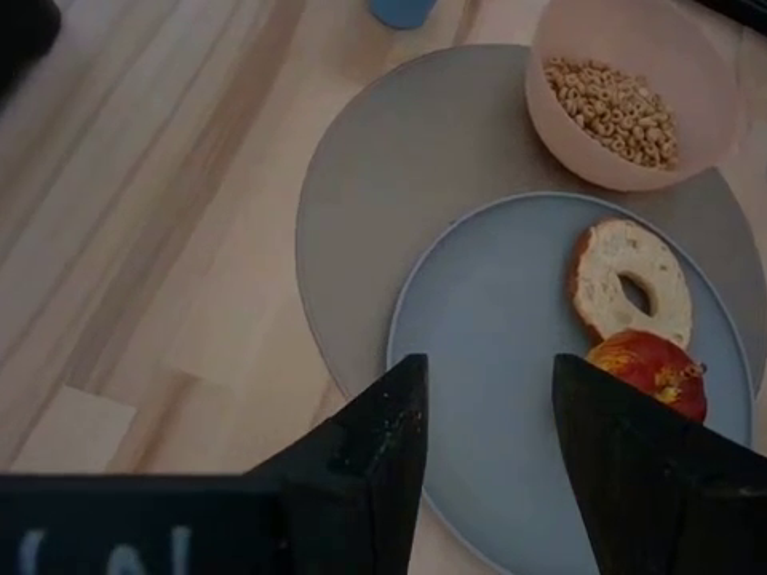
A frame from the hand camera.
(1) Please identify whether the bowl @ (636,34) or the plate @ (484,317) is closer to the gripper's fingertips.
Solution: the plate
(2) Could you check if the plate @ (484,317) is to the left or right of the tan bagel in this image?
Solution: left
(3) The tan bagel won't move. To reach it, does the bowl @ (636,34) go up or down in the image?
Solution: down
